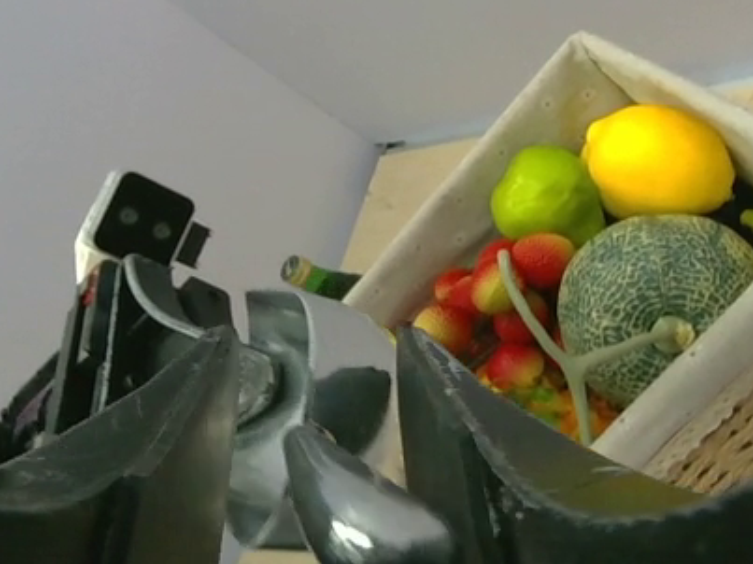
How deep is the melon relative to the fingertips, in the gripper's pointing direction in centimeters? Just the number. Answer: 16.3
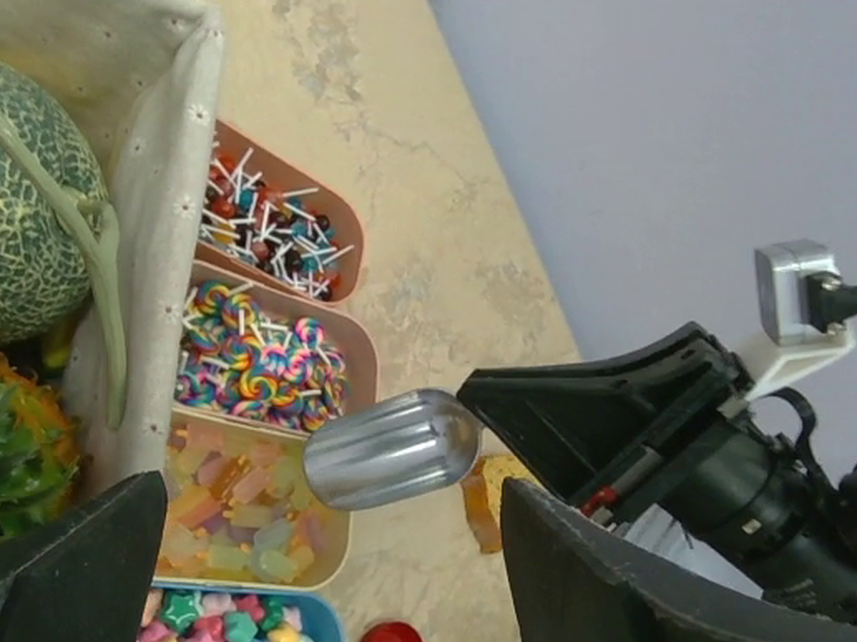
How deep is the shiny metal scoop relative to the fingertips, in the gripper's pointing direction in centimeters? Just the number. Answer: 10.8
